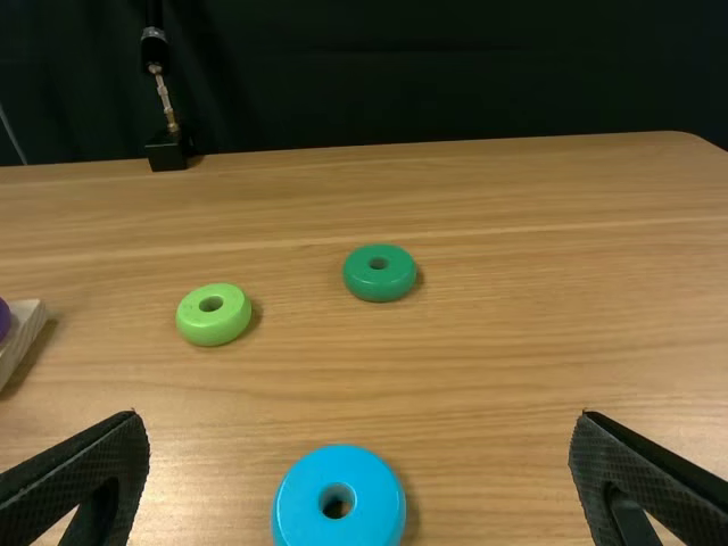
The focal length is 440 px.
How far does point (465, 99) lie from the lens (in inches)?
26.35

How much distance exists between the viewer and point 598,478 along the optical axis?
0.273 ft

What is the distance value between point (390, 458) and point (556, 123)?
0.631 metres

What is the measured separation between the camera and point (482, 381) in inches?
11.02

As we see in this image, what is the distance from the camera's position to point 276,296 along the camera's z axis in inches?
14.01

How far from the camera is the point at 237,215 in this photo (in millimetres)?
462

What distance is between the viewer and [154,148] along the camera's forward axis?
1.804 ft

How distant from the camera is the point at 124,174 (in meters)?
0.560

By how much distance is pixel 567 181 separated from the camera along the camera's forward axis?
490mm

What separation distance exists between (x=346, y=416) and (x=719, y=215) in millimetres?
414

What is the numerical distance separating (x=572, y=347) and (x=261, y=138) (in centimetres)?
57.5

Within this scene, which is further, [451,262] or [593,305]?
[451,262]

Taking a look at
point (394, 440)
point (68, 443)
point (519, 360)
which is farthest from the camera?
point (519, 360)

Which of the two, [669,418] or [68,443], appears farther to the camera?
[669,418]

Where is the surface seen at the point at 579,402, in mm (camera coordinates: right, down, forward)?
(134, 77, 264)

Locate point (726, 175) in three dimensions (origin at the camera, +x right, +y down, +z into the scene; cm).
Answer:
(41.1, -11.1, 48.6)

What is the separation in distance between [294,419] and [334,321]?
0.086 metres
